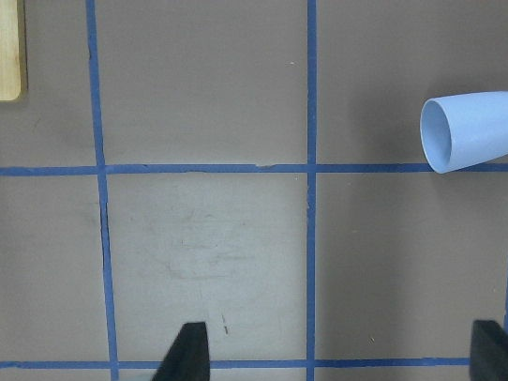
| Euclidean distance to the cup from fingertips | 33.3 cm |
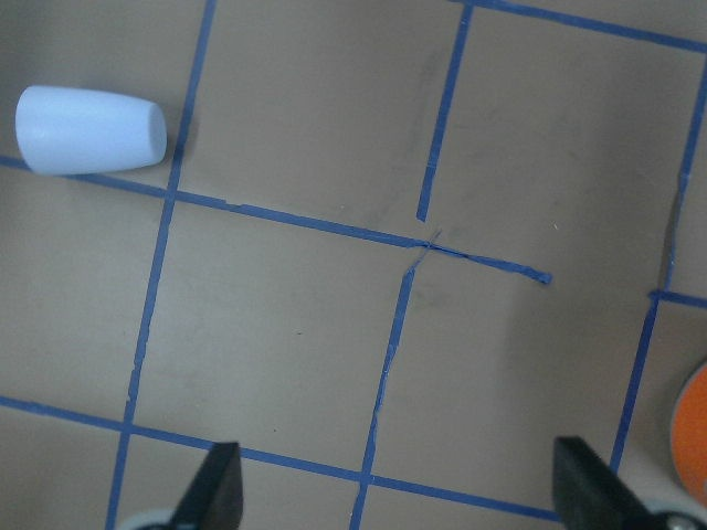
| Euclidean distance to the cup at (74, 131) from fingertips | 41.2 cm |
